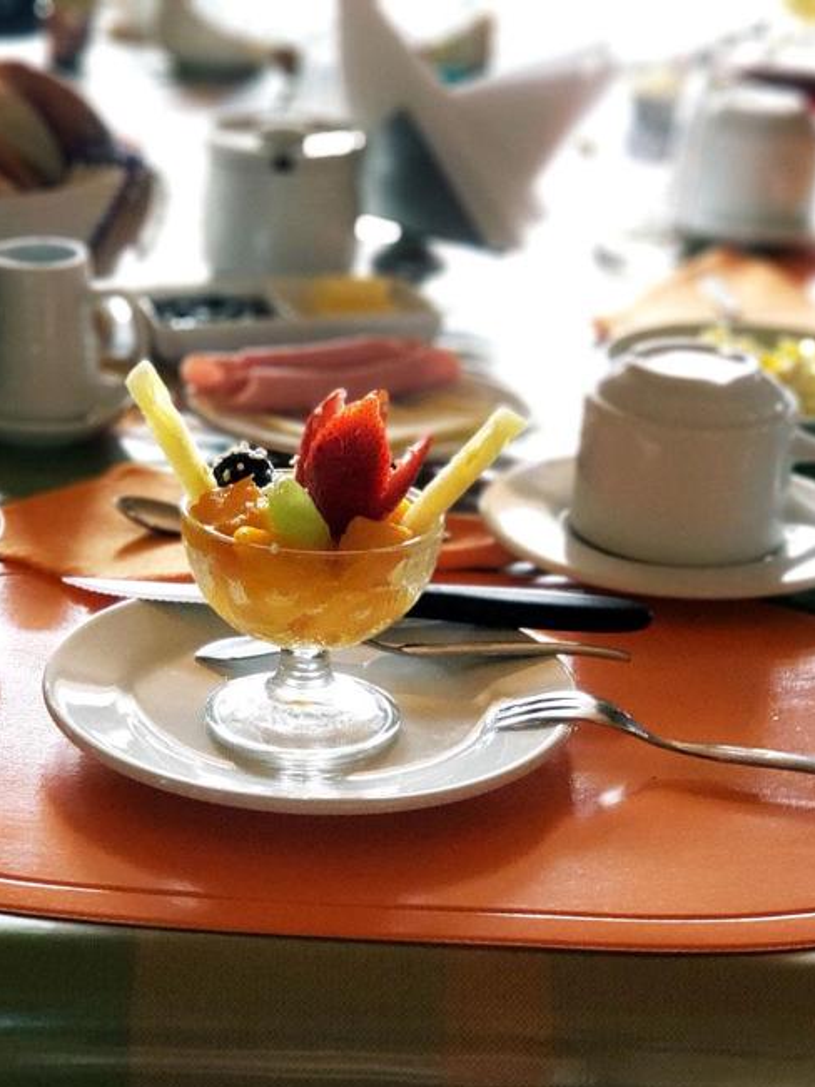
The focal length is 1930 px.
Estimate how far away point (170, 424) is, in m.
0.826
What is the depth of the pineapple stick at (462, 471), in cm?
80.5
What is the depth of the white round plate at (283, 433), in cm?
122.4
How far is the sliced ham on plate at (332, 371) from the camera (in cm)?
124.6
